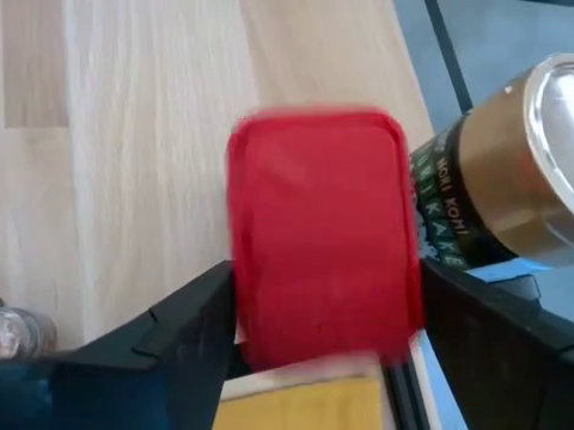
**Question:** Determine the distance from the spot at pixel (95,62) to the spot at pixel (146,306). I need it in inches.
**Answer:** About 4.5in, straight-line.

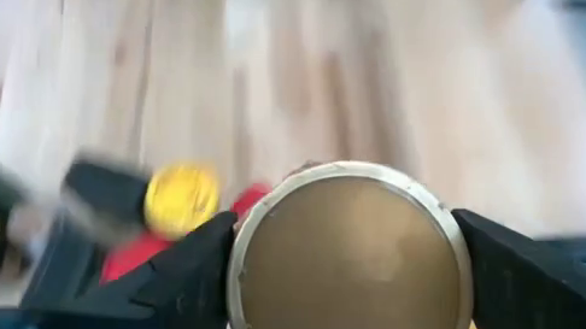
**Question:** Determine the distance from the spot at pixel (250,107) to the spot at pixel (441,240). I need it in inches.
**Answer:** About 14.0in, straight-line.

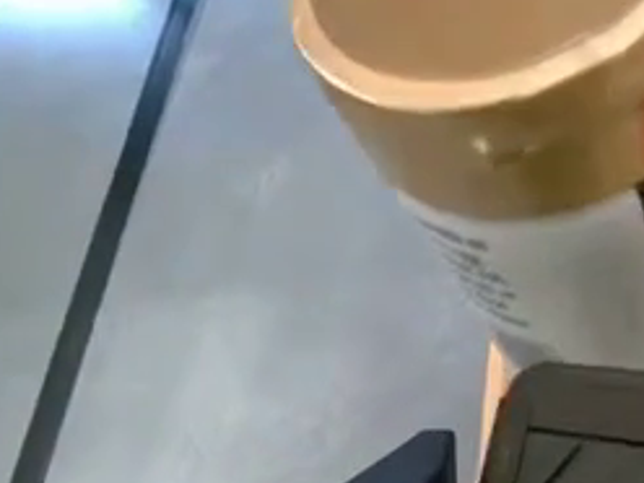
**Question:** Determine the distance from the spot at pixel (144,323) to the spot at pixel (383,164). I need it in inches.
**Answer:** About 60.4in, straight-line.

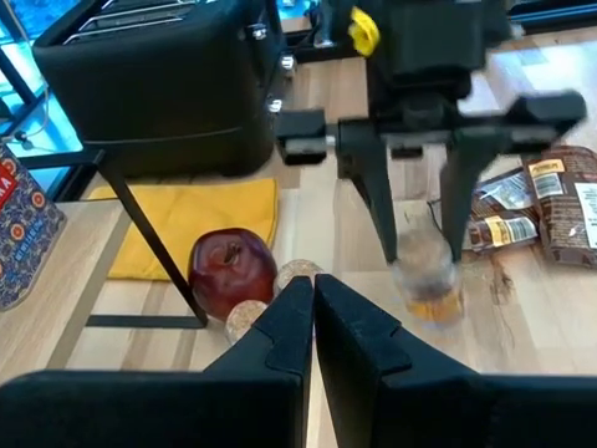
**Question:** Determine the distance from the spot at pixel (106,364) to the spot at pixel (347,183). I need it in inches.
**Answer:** About 11.1in, straight-line.

